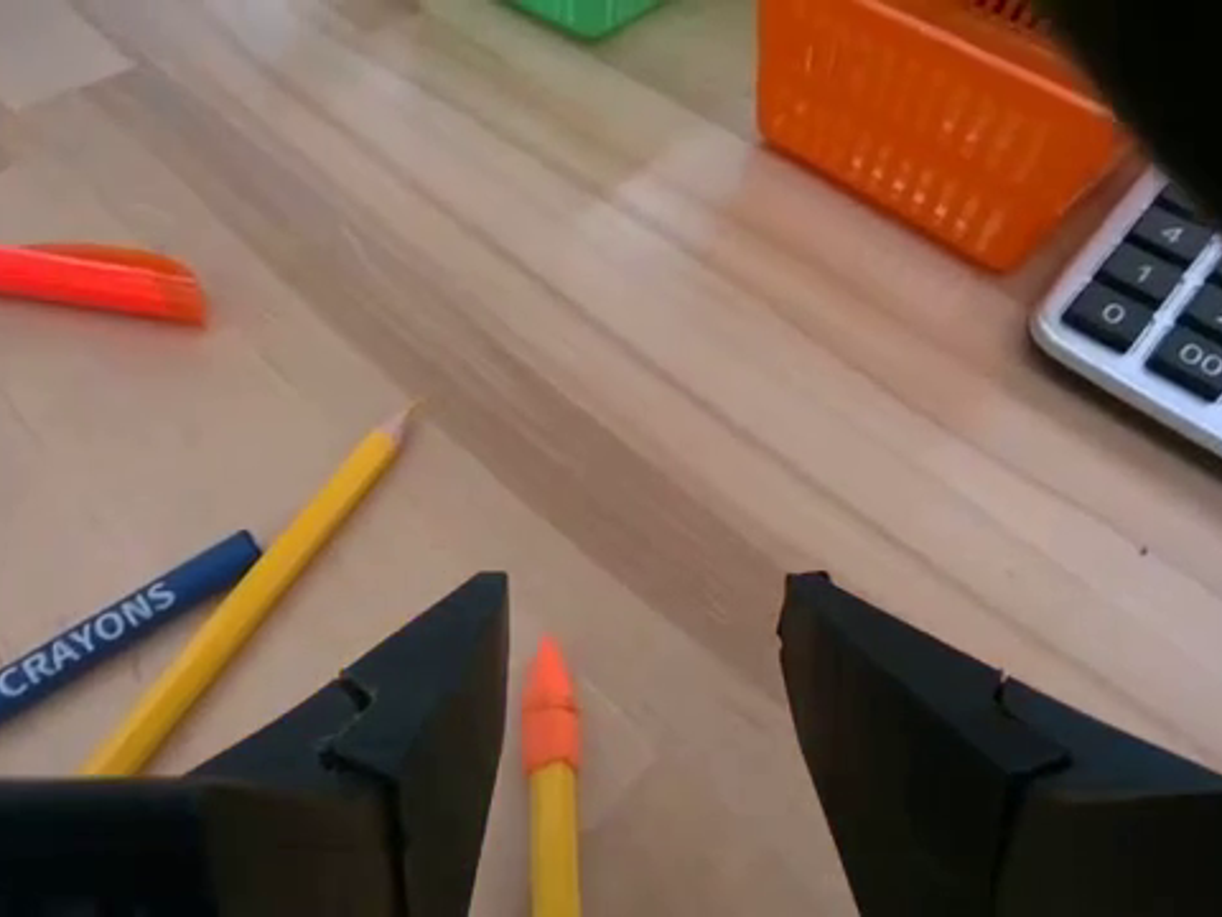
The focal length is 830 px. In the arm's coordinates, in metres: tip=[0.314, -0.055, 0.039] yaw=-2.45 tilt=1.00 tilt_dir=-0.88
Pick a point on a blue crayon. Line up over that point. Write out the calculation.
Blue crayon: at (100, 638)
Going straight down, the gripper lands at: (629, 738)
Gap right in the picture: about -0.098 m
Gap up in the picture: about 0.014 m
Picture right, in the arm's axes = (cos(yaw), sin(yaw)) = (cos(-2.45), sin(-2.45)) = (-0.770, -0.638)
Picture up, in the arm's axes = (-sin(yaw), cos(yaw)) = (0.638, -0.770)
Move = gap right * picture right + gap up * picture up = -0.098 * (-0.770, -0.638) + 0.014 * (0.638, -0.770) = (0.084, 0.052) m
Target = tip + move = (0.314, -0.055) + (0.084, 0.052) = (0.398, -0.003) m
Distance to move = sqrt(0.084^2 + 0.052^2) = 0.099 m
Lined up to begin with (within 0.02 m)? 0.099 >= 0.02, so no
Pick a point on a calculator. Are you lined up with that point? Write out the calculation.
Calculator: at (1174, 327)
Going straight down, the gripper lands at: (629, 738)
Gap right in the picture: about 0.136 m
Gap up in the picture: about 0.097 m
Picture right, in the arm's axes = (cos(yaw), sin(yaw)) = (cos(-2.45), sin(-2.45)) = (-0.770, -0.638)
Picture up, in the arm's axes = (-sin(yaw), cos(yaw)) = (0.638, -0.770)
Move = gap right * picture right + gap up * picture up = 0.136 * (-0.770, -0.638) + 0.097 * (0.638, -0.770) = (-0.043, -0.161) m
Target = tip + move = (0.314, -0.055) + (-0.043, -0.161) = (0.271, -0.216) m
Distance to move = sqrt((-0.043)^2 + (-0.161)^2) = 0.167 m
Lined up (within 0.02 m)? 0.167 >= 0.02, so no
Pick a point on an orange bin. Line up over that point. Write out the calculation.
Orange bin: at (925, 100)
Going straight down, the gripper lands at: (629, 738)
Gap right in the picture: about 0.077 m
Gap up in the picture: about 0.148 m
Picture right, in the arm's axes = (cos(yaw), sin(yaw)) = (cos(-2.45), sin(-2.45)) = (-0.770, -0.638)
Picture up, in the arm's axes = (-sin(yaw), cos(yaw)) = (0.638, -0.770)
Move = gap right * picture right + gap up * picture up = 0.077 * (-0.770, -0.638) + 0.148 * (0.638, -0.770) = (0.035, -0.163) m
Target = tip + move = (0.314, -0.055) + (0.035, -0.163) = (0.349, -0.218) m
Distance to move = sqrt(0.035^2 + (-0.163)^2) = 0.167 m
Lined up to begin with (within 0.02 m)? 0.167 >= 0.02, so no
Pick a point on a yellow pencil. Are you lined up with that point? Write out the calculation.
Yellow pencil: at (235, 620)
Going straight down, the gripper lands at: (629, 738)
Gap right in the picture: about -0.075 m
Gap up in the picture: about 0.018 m
Picture right, in the arm's axes = (cos(yaw), sin(yaw)) = (cos(-2.45), sin(-2.45)) = (-0.770, -0.638)
Picture up, in the arm's axes = (-sin(yaw), cos(yaw)) = (0.638, -0.770)
Move = gap right * picture right + gap up * picture up = -0.075 * (-0.770, -0.638) + 0.018 * (0.638, -0.770) = (0.069, 0.034) m
Target = tip + move = (0.314, -0.055) + (0.069, 0.034) = (0.383, -0.021) m
Distance to move = sqrt(0.069^2 + 0.034^2) = 0.077 m
Lined up (within 0.02 m)? 0.077 >= 0.02, so no
